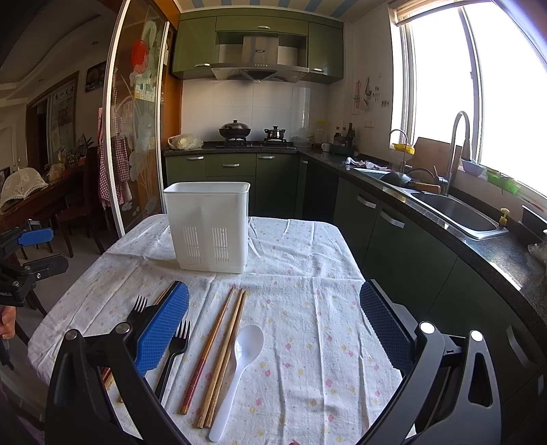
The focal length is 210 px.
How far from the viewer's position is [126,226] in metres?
1.175

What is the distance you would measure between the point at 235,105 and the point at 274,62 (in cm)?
68.8

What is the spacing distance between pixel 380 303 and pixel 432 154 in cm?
131.1

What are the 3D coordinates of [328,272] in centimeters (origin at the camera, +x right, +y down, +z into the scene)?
(11.2, 9.2, 40.3)

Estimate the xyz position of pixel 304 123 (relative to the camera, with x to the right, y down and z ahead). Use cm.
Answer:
(40.0, -123.2, 231.2)

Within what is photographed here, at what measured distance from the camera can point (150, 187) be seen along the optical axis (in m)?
1.562

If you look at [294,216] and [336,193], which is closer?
[336,193]

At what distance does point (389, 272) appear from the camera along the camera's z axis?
2.199ft

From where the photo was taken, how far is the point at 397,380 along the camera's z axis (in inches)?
7.13

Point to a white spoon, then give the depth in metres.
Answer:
(239, 366), 0.216 metres

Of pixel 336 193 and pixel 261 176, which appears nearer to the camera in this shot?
pixel 336 193

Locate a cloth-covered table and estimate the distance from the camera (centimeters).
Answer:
(308, 308), 31.5 centimeters

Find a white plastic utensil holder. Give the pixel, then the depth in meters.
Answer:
(209, 226), 0.341 meters

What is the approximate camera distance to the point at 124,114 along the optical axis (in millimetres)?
985

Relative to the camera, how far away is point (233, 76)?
1.856 metres

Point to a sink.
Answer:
[455,212]

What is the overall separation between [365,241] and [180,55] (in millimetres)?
2300

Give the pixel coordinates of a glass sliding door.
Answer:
(133, 137)

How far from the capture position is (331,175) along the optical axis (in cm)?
121.3

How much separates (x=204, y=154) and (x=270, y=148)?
61.5 cm

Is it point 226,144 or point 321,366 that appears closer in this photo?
point 321,366

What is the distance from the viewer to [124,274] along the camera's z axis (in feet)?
1.133
